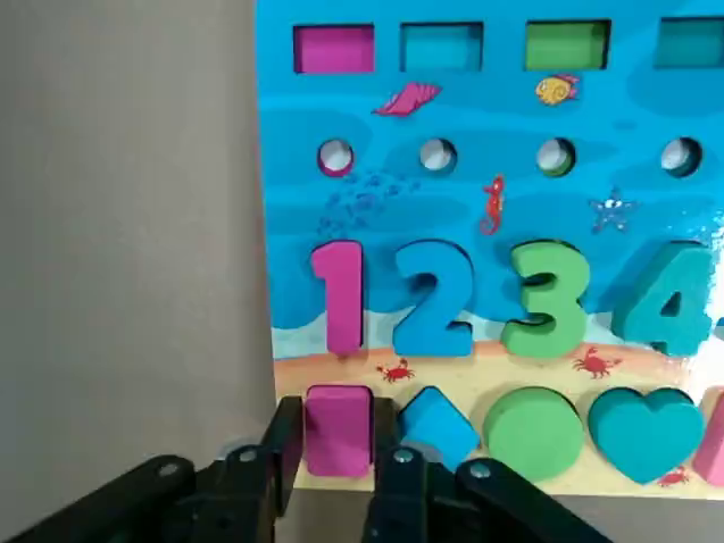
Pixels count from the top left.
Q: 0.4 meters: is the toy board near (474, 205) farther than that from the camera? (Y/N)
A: N
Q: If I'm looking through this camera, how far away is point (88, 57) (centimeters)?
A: ~14.6 centimeters
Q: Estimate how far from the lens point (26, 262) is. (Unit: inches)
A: ~6.4 inches
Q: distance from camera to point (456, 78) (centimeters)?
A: ~13.5 centimeters
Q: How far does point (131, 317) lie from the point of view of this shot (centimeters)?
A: ~16.6 centimeters
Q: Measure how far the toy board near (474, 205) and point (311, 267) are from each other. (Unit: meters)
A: ~0.057 meters
